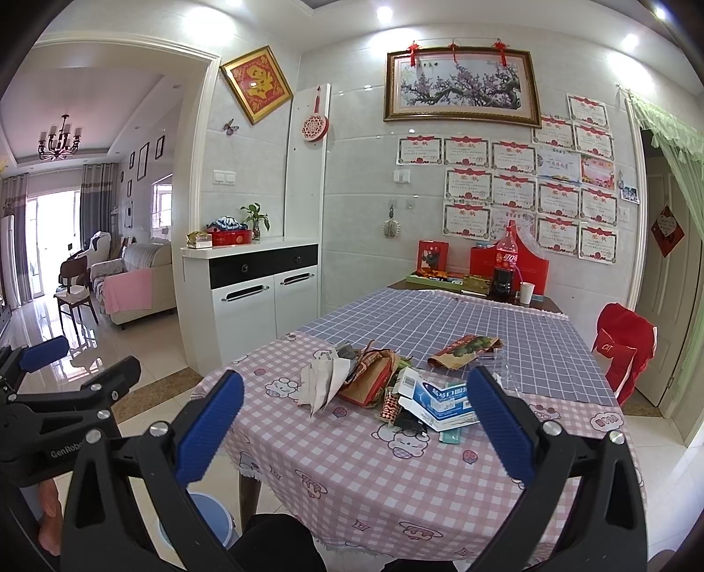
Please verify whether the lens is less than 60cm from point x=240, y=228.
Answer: No.
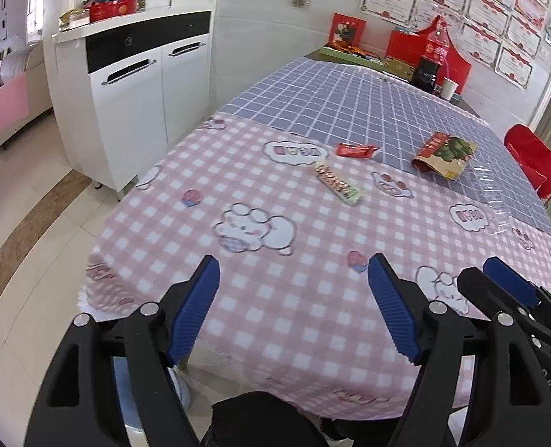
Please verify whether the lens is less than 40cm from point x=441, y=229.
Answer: Yes.
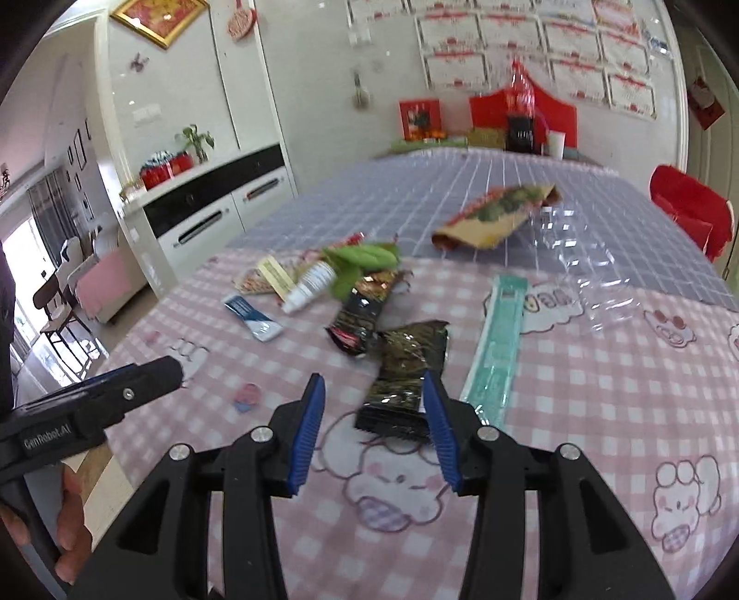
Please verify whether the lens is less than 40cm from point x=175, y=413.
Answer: Yes.
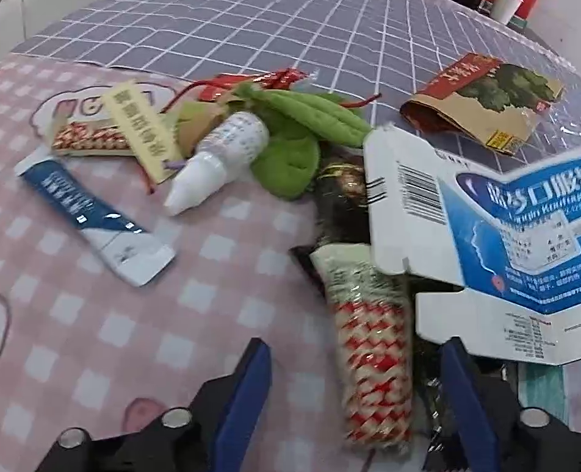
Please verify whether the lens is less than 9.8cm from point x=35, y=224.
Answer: No.
